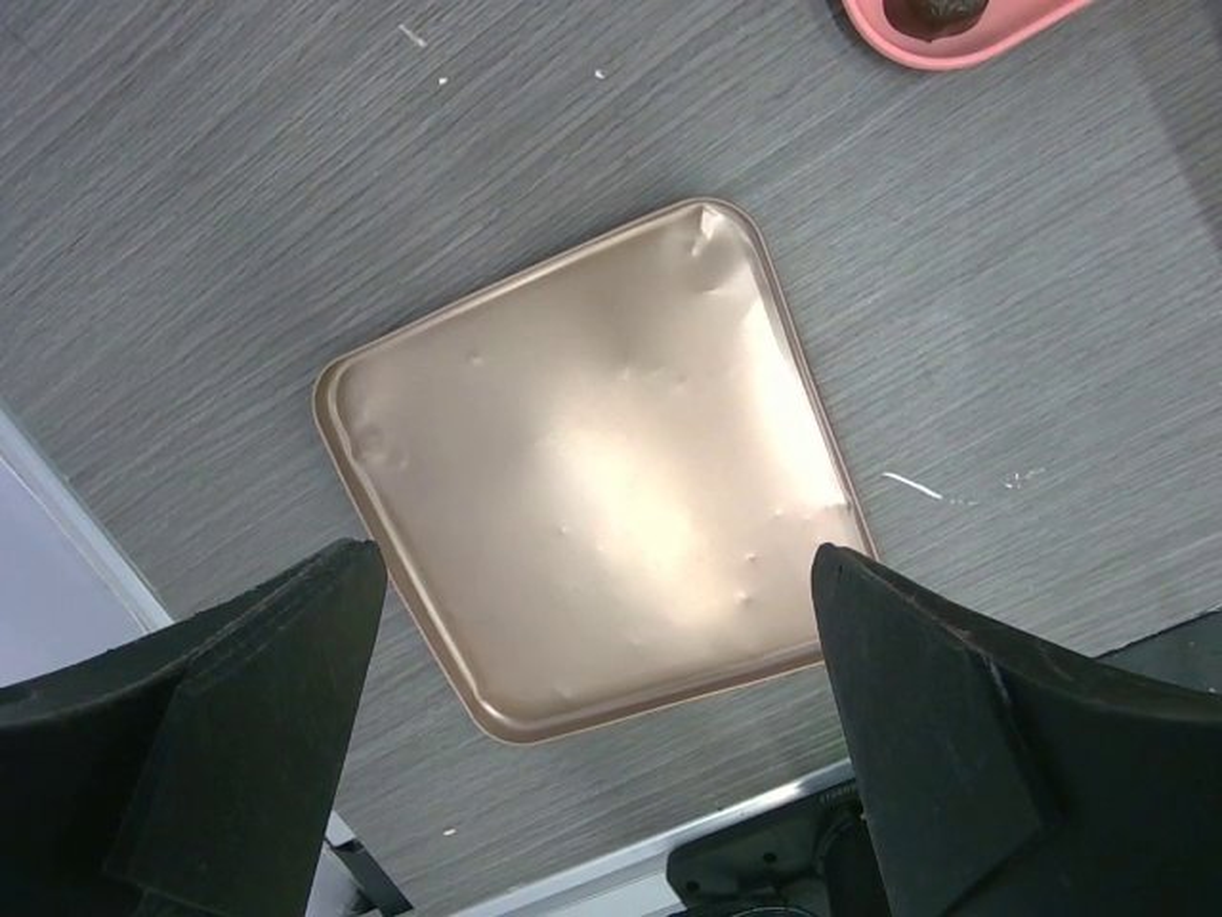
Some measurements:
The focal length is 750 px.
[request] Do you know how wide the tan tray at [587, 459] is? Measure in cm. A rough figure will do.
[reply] 19 centimetres
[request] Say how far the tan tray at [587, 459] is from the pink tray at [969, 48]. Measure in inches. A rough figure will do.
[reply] 7 inches
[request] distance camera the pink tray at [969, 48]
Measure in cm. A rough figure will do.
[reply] 23 centimetres
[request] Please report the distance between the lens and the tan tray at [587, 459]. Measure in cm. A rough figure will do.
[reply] 30 centimetres
